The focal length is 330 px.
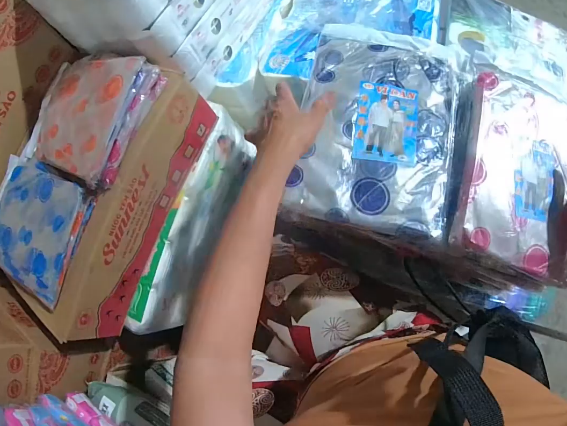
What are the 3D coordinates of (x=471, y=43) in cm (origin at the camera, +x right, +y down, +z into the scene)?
(42.9, -40.9, 61.1)

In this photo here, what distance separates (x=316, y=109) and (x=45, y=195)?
1.582 ft

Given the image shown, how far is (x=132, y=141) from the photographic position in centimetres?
47.5

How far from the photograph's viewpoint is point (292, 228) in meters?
0.631

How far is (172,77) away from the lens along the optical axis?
479 millimetres

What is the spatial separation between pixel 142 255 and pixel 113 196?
0.149m

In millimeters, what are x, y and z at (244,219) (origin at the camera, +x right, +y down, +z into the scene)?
(-36, 6, 306)

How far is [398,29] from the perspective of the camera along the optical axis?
0.668 m

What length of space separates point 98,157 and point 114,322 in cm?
30.2

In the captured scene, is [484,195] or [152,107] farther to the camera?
[152,107]

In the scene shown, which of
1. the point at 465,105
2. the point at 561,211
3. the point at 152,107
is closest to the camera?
the point at 561,211

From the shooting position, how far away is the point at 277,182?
13.00 inches

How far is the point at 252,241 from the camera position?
30.8cm

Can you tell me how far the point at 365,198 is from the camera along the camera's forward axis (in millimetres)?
378

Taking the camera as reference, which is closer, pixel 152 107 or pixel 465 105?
pixel 465 105

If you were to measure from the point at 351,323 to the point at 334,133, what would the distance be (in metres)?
0.266

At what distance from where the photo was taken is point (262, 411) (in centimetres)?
45.7

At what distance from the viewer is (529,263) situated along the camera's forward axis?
1.068 feet

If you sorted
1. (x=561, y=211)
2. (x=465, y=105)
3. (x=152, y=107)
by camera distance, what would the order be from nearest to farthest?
(x=561, y=211) < (x=465, y=105) < (x=152, y=107)

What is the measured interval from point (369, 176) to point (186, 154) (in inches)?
13.72

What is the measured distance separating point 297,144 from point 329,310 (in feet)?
0.847

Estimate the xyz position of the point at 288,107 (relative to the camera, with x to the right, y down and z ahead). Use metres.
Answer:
(0.004, -0.123, 0.372)

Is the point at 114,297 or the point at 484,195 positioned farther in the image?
the point at 114,297
